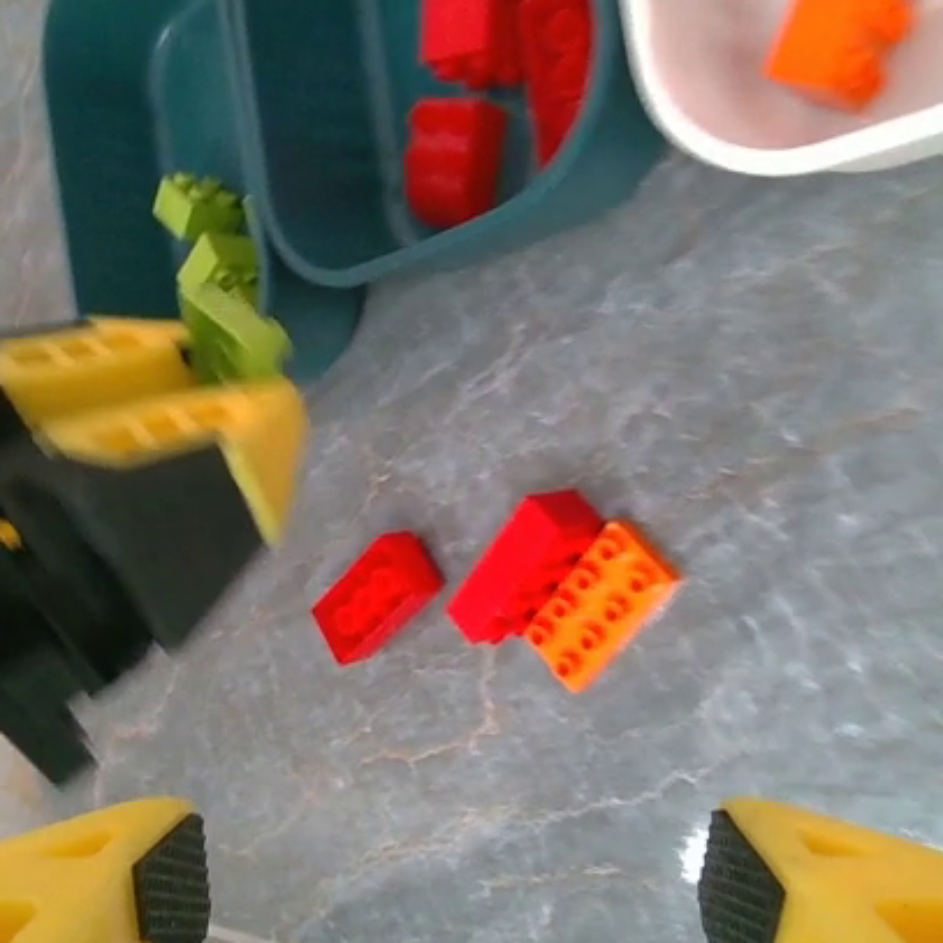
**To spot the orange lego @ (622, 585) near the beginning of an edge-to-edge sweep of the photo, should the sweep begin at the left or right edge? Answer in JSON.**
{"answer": "right"}

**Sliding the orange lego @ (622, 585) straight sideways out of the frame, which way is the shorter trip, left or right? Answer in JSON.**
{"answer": "right"}

